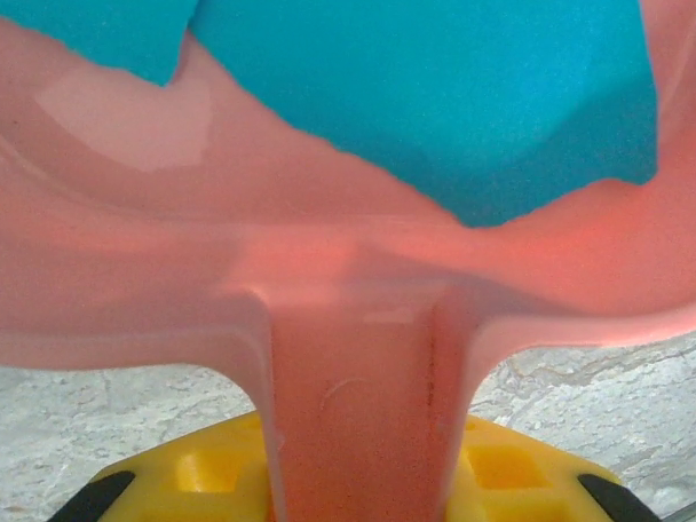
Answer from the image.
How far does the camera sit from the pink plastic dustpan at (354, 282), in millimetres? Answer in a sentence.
From the viewpoint of this photo, the pink plastic dustpan at (354, 282) is 66 mm away.

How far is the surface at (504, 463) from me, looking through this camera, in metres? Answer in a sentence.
Along the camera's viewing axis, the surface at (504, 463) is 0.071 m out.

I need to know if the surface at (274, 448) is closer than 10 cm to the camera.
Yes

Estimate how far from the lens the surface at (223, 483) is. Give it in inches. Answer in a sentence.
From the viewpoint of this photo, the surface at (223, 483) is 2.9 in away.

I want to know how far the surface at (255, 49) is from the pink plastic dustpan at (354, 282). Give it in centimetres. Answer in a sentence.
The pink plastic dustpan at (354, 282) lies at a distance from the surface at (255, 49) of about 4.1 cm.

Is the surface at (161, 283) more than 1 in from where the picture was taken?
Yes

